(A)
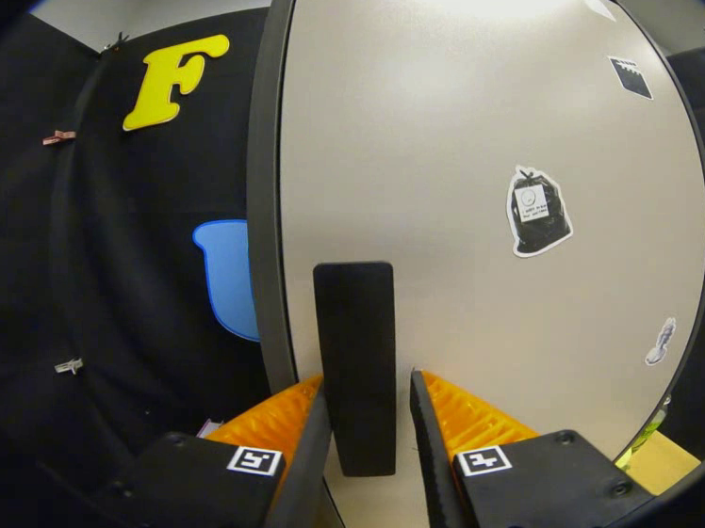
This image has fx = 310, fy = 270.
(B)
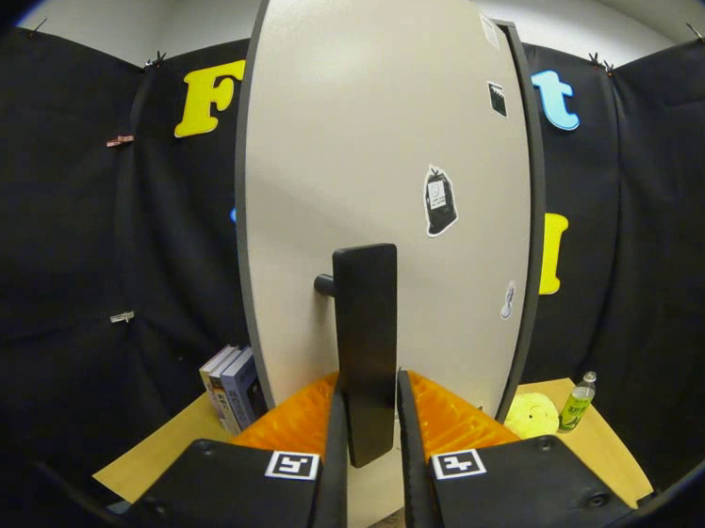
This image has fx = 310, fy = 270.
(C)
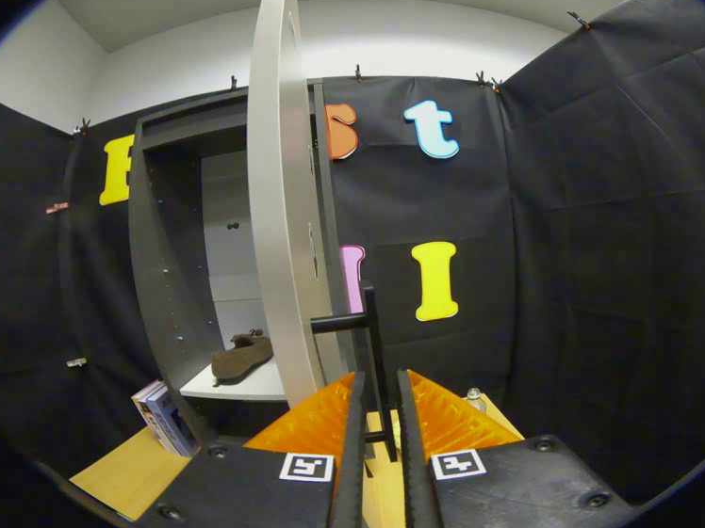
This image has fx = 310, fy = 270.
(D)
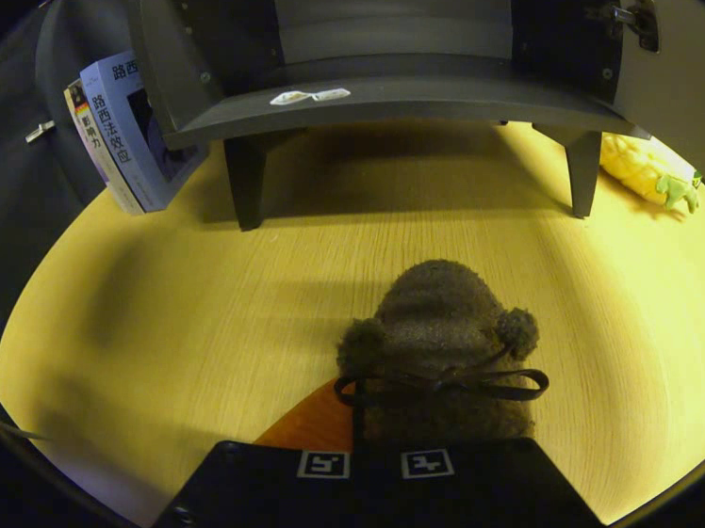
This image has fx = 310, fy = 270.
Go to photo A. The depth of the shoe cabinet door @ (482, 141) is 13.8 centimetres.
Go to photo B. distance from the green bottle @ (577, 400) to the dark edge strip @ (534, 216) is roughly 52.9 centimetres
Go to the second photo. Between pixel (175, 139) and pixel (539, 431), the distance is 142.2 centimetres.
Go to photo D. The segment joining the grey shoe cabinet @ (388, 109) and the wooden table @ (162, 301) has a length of 26.5 centimetres.
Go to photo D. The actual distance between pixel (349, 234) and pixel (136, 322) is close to 22.6 centimetres.
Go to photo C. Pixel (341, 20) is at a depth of 97.4 centimetres.
